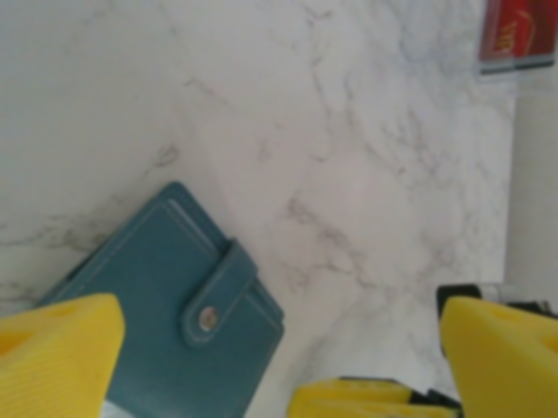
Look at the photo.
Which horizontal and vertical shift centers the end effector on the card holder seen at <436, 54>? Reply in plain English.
The move is 16.0 cm right and 3.8 cm up.
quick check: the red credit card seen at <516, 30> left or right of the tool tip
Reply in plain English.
Right, that's it.
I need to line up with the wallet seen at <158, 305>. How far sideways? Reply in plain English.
Probably 4.9 cm left.
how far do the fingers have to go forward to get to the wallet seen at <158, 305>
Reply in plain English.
2.9 cm ahead.
